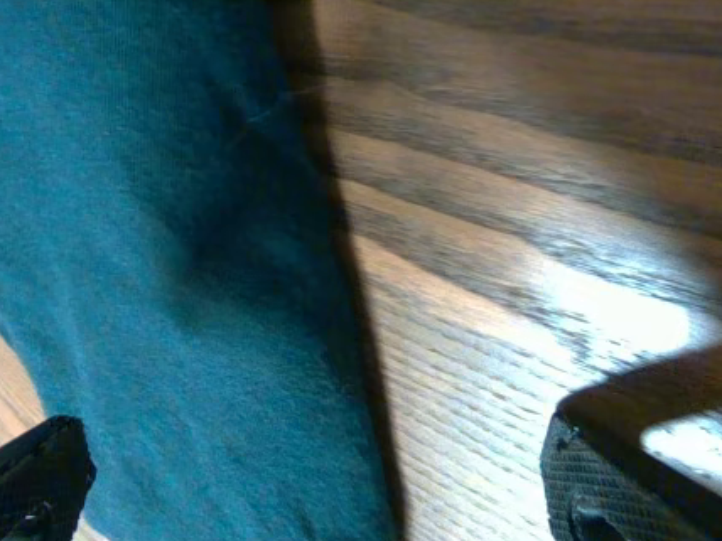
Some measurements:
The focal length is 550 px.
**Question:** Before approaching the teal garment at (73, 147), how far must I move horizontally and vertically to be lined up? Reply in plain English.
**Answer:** Lining the jaws up with the teal garment requires a translation of 4.5 cm to the left and 4.3 cm up.

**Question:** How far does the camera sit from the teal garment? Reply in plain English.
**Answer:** The estimated depth of the teal garment from the camera is 10.7 cm.

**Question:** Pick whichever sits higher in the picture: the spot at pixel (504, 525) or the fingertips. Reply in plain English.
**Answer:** In the picture, the fingertips appear higher than the spot at pixel (504, 525).

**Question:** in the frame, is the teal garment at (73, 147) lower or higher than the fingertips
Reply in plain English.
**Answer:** The teal garment at (73, 147) is higher in the frame.

